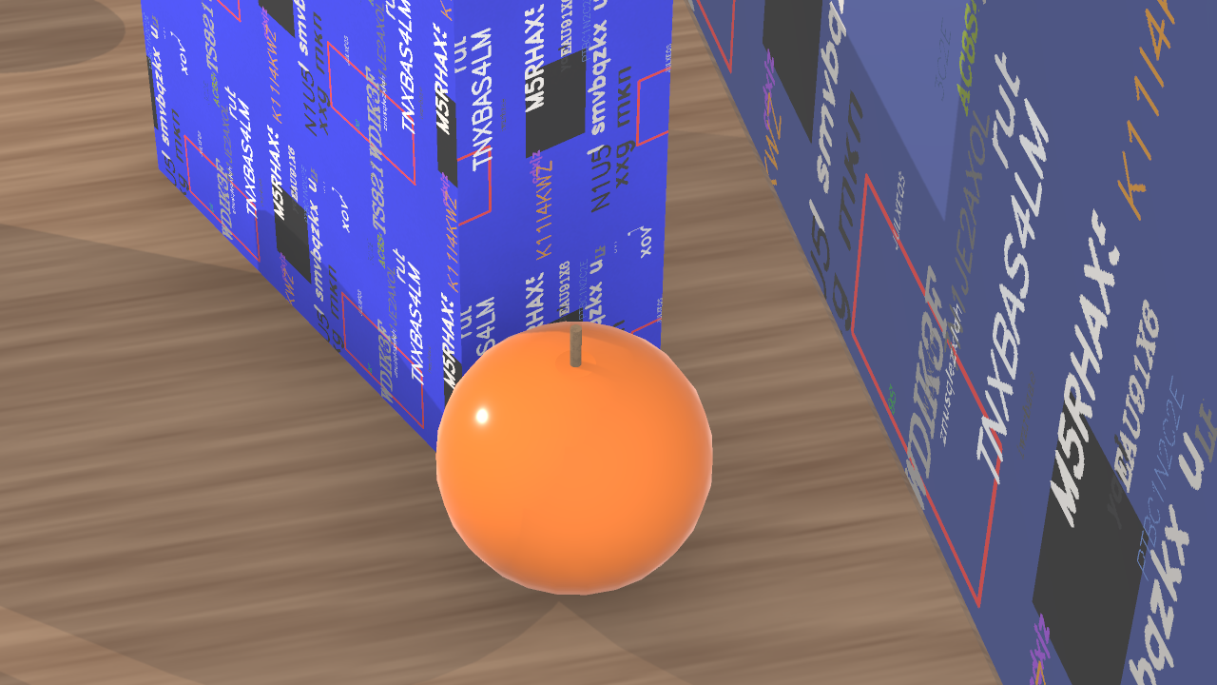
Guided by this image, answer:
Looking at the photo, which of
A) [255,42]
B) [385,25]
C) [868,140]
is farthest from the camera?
[868,140]

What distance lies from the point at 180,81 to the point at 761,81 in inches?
10.81

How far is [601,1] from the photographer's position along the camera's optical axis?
0.642 metres

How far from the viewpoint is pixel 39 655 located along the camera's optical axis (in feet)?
2.184

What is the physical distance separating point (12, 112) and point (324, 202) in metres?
0.138

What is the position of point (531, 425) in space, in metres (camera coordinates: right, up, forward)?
(-0.016, -0.018, 0.646)

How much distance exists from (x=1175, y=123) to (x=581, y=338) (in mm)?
135

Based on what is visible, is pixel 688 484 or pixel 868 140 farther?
pixel 868 140

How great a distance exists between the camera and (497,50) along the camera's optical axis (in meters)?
0.632

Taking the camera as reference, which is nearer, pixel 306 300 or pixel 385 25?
pixel 385 25

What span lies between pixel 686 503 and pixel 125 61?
9.86 inches

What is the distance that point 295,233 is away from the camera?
2.401 feet

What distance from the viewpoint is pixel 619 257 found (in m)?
0.695

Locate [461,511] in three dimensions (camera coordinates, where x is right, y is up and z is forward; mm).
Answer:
(-32, -37, 659)

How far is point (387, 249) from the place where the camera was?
0.691 meters

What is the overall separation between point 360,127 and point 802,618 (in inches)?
5.79

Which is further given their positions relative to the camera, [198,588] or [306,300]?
[306,300]

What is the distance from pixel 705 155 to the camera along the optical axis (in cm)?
79.9

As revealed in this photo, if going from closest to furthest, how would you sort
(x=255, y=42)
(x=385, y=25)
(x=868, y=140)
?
(x=385, y=25)
(x=255, y=42)
(x=868, y=140)

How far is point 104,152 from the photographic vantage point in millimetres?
796

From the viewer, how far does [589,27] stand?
2.115ft

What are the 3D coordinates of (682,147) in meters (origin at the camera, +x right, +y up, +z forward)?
(0.019, 0.051, 0.802)
